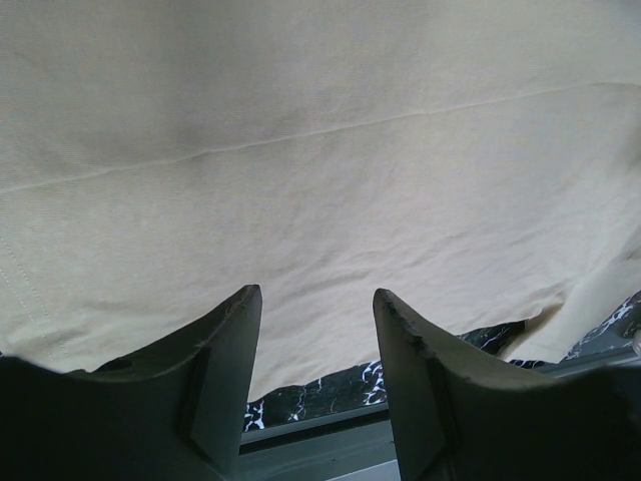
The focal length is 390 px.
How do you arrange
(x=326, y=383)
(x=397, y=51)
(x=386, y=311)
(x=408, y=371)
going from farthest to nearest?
(x=326, y=383)
(x=397, y=51)
(x=386, y=311)
(x=408, y=371)

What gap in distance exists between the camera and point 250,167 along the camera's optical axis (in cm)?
18.7

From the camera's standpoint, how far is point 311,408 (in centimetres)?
36.4

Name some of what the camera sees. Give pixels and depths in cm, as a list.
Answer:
- flat tan cloth [321, 161]: 19.8 cm

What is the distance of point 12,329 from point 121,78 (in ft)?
0.468

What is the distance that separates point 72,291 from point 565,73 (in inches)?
11.36

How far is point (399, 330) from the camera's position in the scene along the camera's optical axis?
0.343ft

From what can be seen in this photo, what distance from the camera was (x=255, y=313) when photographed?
137mm

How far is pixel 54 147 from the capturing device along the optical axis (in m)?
0.152

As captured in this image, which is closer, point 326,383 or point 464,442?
point 464,442

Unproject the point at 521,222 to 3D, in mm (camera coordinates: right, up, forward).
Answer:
(150, 16, 292)

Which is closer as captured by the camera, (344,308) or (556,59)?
(556,59)

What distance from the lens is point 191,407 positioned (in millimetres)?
74

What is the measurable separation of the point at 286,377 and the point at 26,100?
0.808 feet

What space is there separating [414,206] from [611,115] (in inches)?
5.77

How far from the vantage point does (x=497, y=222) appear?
28.2cm

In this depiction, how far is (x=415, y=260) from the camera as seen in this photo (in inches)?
10.84

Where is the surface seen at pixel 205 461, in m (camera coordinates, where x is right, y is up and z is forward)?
(-0.025, -0.047, 0.083)
